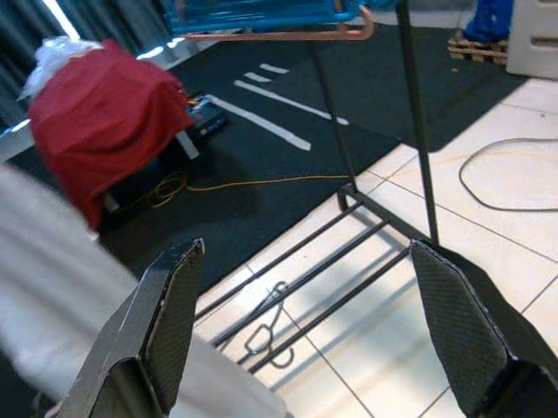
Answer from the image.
[INFO] depth reading for pixel (76, 223): 20.6 inches
[INFO] depth reading for pixel (377, 184): 49.8 inches
[INFO] depth reading for pixel (443, 296): 3.6 inches
